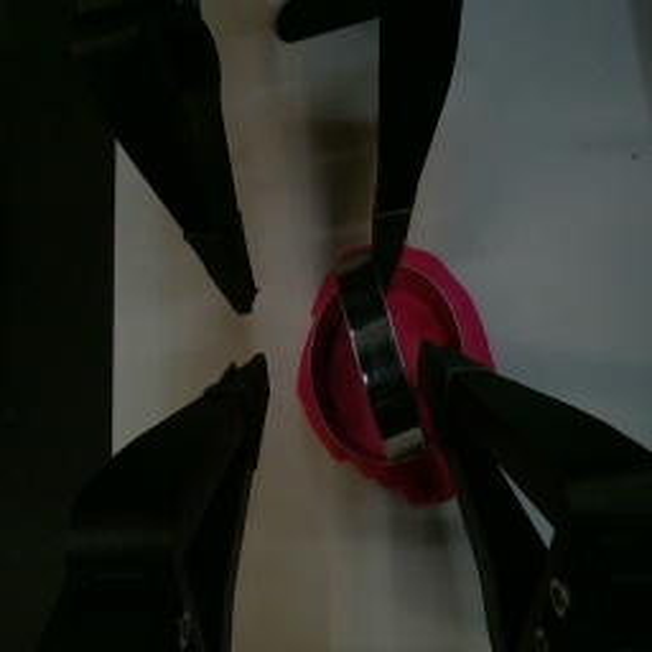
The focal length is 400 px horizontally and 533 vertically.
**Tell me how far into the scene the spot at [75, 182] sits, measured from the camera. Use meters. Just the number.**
0.203

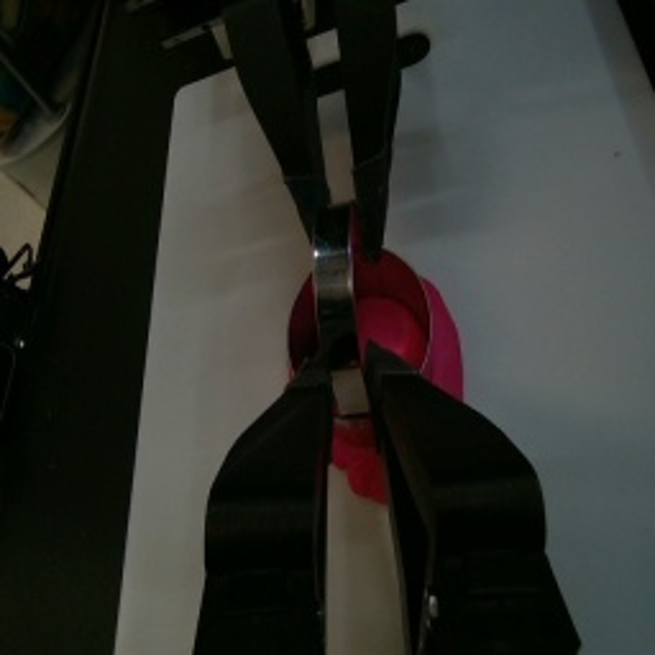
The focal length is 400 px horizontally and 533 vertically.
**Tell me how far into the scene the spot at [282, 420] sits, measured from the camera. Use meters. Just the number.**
0.096

